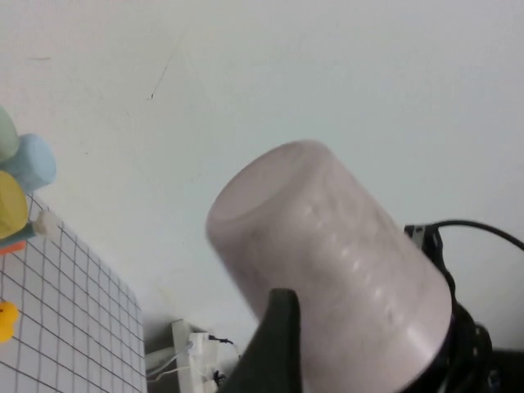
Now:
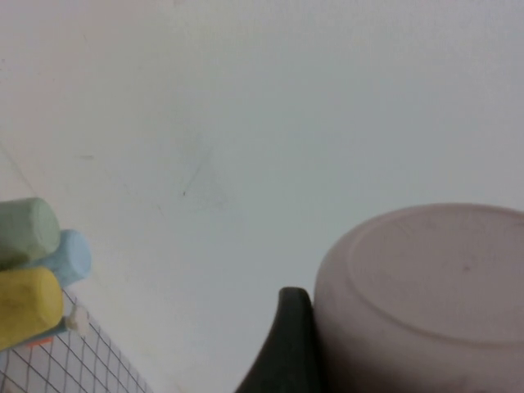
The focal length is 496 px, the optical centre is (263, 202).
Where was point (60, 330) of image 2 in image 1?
[28, 235]
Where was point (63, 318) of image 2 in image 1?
[30, 222]
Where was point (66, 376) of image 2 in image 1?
[43, 282]
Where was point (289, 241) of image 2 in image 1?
[264, 145]
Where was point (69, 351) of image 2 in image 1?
[44, 259]
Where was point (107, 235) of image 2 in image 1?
[74, 141]
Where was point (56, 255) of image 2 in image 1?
[16, 160]
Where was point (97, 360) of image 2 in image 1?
[75, 267]
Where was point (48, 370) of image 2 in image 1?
[24, 277]
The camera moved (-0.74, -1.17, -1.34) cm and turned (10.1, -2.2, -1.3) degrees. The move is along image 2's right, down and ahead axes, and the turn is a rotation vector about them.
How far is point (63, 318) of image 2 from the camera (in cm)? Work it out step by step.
Match in image 1: (30, 222)
Lens distortion: small
With the camera's turn undone = (30, 222) rotated by (-10.1, 2.2, 1.3) degrees = (47, 305)
Parallax in x = 47 - 63 = -16 px
Pixels from centre = 47 - 263 = -216 px
Depth = (focal length · move right - pixels from centre · move ahead) / parallax = (496 · (-0.74) - (-216) · (-1.34)) / (-16) = (-367.04 - 289.44) / (-16) = -656.48 / (-16) = 41.0 cm
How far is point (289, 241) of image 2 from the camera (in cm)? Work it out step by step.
Match in image 1: (264, 145)
Lens distortion: small
With the camera's turn undone = (264, 145) rotated by (-10.1, 2.2, 1.3) degrees = (283, 233)
Parallax in y = 233 - 241 = -8 px, too small to triangulate
Depth by eye ≈ 64.7 cm
